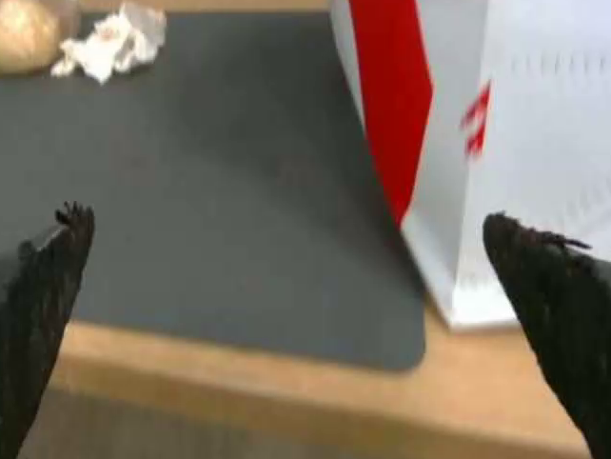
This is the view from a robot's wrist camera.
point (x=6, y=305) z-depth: 0.078 m.
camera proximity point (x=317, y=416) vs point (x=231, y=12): Point (x=317, y=416).
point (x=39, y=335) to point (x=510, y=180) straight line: 0.194 m.
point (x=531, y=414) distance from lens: 0.223 m.
